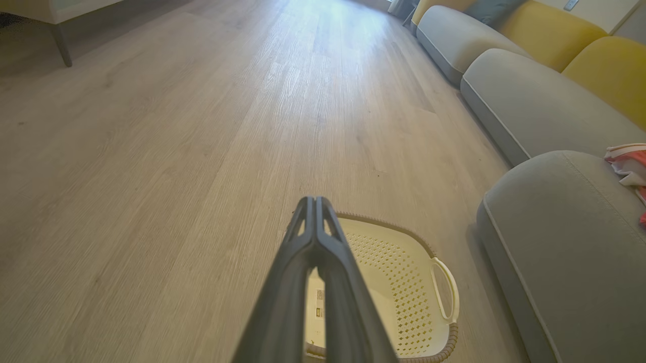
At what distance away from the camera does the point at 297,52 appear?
1407 millimetres

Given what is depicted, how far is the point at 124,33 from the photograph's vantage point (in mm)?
1043

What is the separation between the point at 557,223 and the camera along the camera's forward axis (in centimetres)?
49.7

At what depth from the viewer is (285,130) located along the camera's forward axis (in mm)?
877

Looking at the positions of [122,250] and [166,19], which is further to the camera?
[166,19]

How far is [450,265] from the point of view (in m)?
0.662

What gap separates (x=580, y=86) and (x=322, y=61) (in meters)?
1.425

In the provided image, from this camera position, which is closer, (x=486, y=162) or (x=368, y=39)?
(x=486, y=162)

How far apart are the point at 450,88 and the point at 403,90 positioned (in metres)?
0.530

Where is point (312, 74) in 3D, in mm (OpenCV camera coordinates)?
(-40, -506, 1257)

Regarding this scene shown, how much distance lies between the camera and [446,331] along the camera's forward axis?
383 millimetres

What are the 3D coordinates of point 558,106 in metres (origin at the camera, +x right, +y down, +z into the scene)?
(0.976, -0.277, 0.966)

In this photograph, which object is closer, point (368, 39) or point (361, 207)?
point (361, 207)

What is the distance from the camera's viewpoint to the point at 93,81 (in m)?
0.782

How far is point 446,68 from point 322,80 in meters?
1.115

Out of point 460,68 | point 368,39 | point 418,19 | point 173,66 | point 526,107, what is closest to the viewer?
point 173,66

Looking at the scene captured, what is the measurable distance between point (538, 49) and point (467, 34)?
54.0 centimetres

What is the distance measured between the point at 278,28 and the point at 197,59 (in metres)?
0.757

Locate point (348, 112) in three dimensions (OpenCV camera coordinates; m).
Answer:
(0.124, -0.273, 1.091)

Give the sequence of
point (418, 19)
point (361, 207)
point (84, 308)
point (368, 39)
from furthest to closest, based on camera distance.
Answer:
point (418, 19)
point (368, 39)
point (361, 207)
point (84, 308)

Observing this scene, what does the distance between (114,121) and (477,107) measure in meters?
1.691

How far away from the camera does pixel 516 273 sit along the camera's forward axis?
55.7 centimetres

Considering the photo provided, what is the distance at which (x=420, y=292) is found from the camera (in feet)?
1.551
